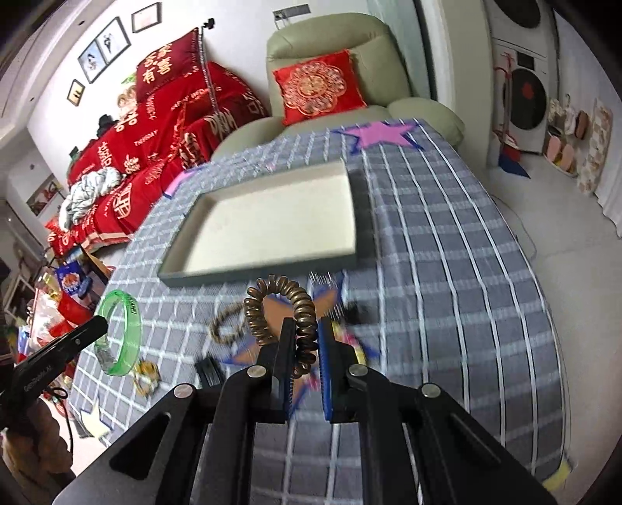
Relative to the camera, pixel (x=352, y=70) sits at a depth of 35 inches.
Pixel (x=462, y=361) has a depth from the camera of 7 inches.
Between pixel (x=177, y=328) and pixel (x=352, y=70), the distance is 50 inches.
